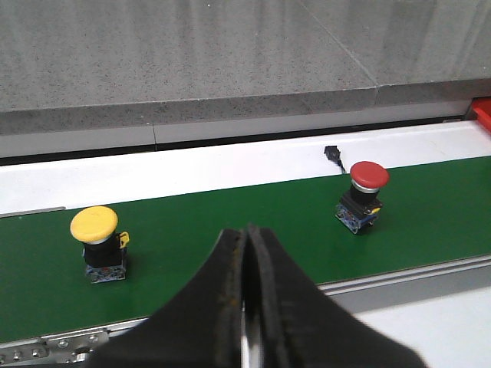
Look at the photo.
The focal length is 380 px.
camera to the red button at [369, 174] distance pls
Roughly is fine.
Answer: 0.38m
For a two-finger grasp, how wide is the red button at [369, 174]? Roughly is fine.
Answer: 0.04m
